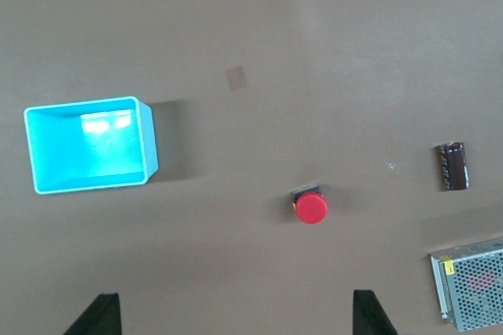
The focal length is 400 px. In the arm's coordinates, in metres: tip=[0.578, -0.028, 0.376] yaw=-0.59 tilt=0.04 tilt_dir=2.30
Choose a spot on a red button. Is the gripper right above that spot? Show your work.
Red button: at (312, 208)
Going straight down, the gripper lands at: (269, 175)
Gap right in the picture ≈ 0.054 m
Gap up in the picture ≈ -0.030 m
Picture right, in the arm's axes = (cos(yaw), sin(yaw)) = (cos(-0.59), sin(-0.59)) = (0.831, -0.556)
Picture up, in the arm's axes = (-sin(yaw), cos(yaw)) = (0.556, 0.831)
Move = gap right * picture right + gap up * picture up = 0.054 * (0.831, -0.556) + (-0.030) * (0.556, 0.831) = (0.028, -0.055) m
New position = tip + move = (0.578, -0.028) + (0.028, -0.055) = (0.606, -0.083) m
Distance to move = sqrt(0.028^2 + (-0.055)^2) = 0.062 m
Lined up (within 0.02 m)? 0.062 >= 0.02, so no
